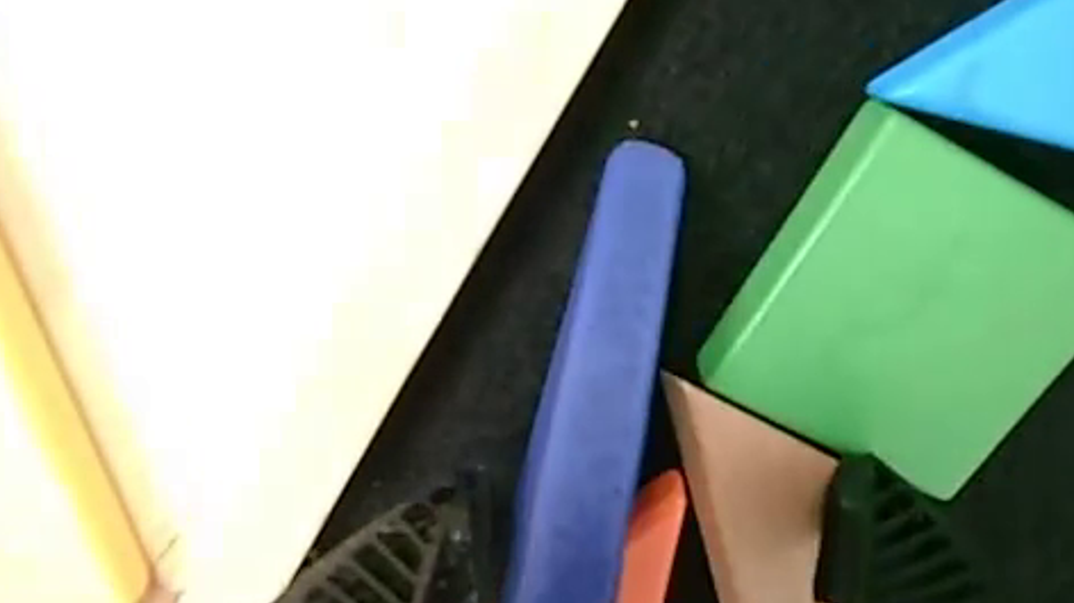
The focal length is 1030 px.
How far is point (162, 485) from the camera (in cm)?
12.5
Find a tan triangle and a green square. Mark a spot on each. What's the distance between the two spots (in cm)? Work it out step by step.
Tan triangle: pixel (756, 483), depth: about 12.1 cm
Green square: pixel (922, 294), depth: about 11.2 cm
Difference in the image plane: about 2.7 cm
Depth difference = 12.1 - 11.2 = 0.9 cm
Straight-line distance = sqrt(difference in the image plane^2 + depth difference^2) = sqrt(2.7^2 + 0.9^2) = 2.8 cm
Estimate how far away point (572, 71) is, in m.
0.11
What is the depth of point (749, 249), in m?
0.12
